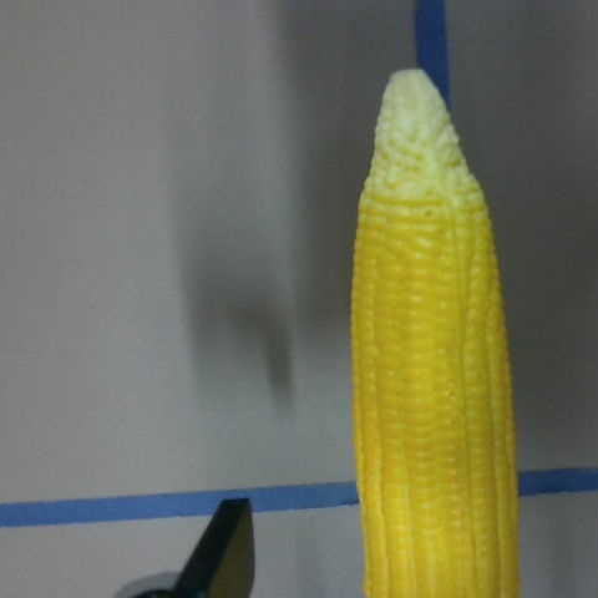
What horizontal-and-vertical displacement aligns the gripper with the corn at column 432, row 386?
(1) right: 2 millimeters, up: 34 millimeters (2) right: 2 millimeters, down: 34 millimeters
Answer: (1) right: 2 millimeters, up: 34 millimeters
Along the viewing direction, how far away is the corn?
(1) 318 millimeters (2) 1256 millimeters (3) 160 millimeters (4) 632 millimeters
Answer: (3) 160 millimeters
